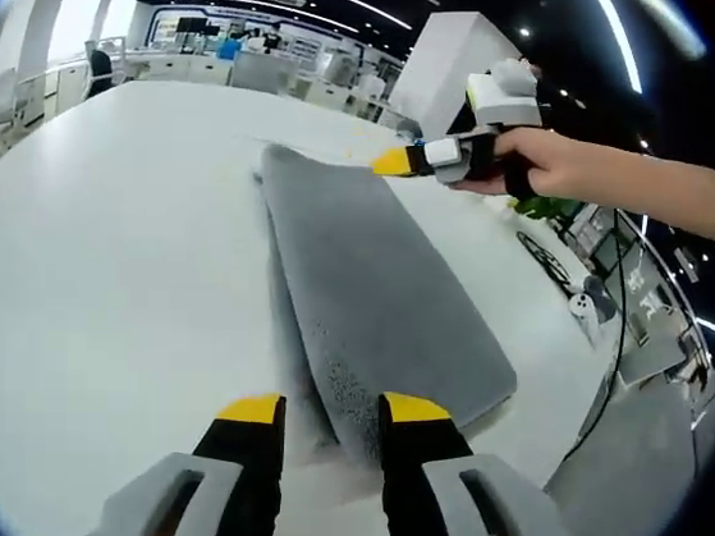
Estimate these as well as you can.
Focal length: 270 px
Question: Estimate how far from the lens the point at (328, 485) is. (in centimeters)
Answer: Roughly 10.4 centimeters

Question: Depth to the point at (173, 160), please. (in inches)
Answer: Roughly 10.0 inches

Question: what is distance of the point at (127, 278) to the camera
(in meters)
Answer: Roughly 0.132 meters

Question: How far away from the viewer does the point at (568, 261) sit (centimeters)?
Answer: Roughly 91.4 centimeters

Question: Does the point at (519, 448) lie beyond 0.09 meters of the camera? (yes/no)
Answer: Yes

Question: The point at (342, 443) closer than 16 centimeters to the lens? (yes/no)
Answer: Yes

